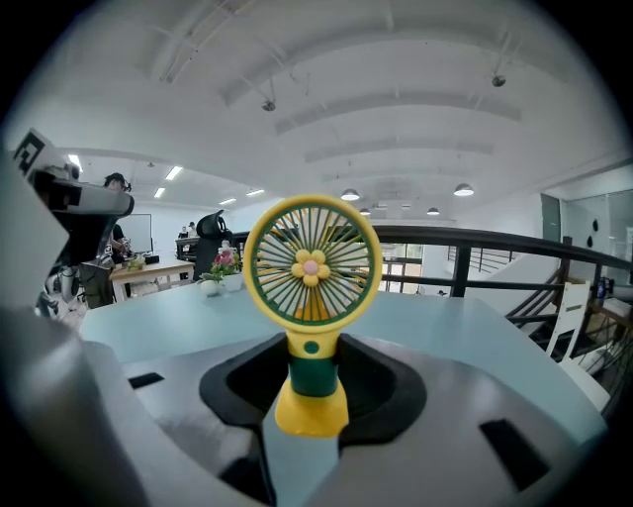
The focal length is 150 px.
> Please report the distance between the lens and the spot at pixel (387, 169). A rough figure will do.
Looks like 4.2 m.
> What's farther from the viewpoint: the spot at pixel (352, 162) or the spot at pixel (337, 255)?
The spot at pixel (352, 162) is the more distant one.
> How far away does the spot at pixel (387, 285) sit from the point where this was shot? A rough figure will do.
7.2 m.
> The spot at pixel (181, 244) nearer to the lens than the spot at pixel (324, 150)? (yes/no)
Yes
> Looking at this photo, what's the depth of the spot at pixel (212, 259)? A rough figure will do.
Close to 0.9 m.
